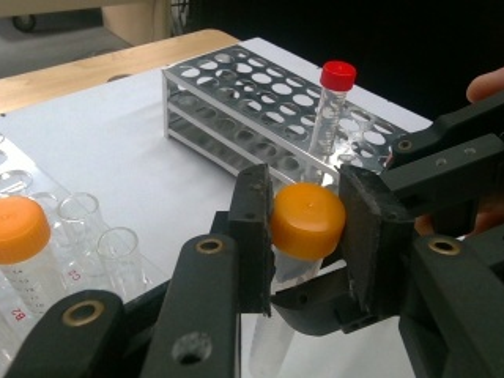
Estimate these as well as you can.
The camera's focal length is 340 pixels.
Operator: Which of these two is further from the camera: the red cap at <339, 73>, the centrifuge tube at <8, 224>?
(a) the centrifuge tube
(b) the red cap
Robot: (b) the red cap
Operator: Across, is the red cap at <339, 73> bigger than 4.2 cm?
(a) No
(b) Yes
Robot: (a) No
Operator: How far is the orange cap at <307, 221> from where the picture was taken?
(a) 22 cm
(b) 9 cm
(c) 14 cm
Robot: (b) 9 cm
